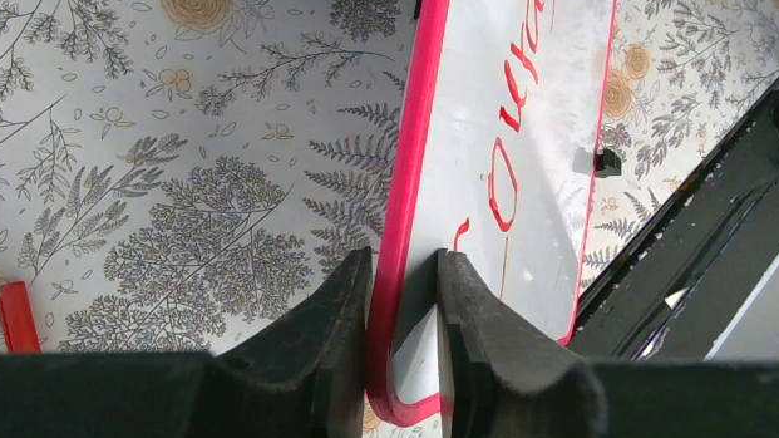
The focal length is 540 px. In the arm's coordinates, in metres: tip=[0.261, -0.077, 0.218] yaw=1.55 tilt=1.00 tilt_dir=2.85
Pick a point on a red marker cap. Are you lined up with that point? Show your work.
Red marker cap: pixel (14, 304)
Where the gripper would land, going straight down: (410, 264)
Offset right in the picture ≈ -0.140 m
Offset up in the picture ≈ -0.030 m
Picture right, in the arm's axes = (cos(yaw), sin(yaw)) = (cos(1.55), sin(1.55)) = (0.021, 1.000)
Picture up, in the arm's axes = (-sin(yaw), cos(yaw)) = (-1.000, 0.021)
Move = offset right × picture right + offset up × picture up = -0.140 × (0.021, 1.000) + (-0.030) × (-1.000, 0.021) = (0.027, -0.141) m
New position = tip + move = (0.261, -0.077) + (0.027, -0.141) = (0.288, -0.218) m
Length of the move = √(0.027² + (-0.141)²) = 0.144 m
Lined up (within 0.02 m)? 0.144 ≥ 0.02, so no
